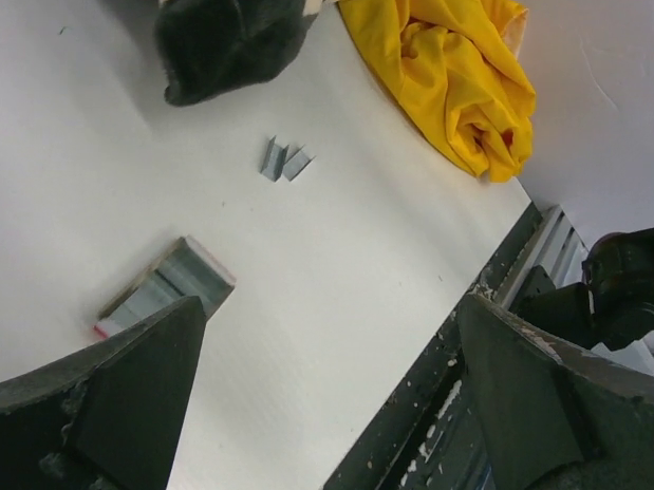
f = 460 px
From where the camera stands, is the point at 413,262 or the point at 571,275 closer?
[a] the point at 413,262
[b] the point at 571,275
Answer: a
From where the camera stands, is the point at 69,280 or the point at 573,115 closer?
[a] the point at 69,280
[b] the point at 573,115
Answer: a
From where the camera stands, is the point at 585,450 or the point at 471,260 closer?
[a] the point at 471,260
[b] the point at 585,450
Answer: b
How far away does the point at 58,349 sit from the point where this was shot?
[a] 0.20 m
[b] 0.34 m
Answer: a
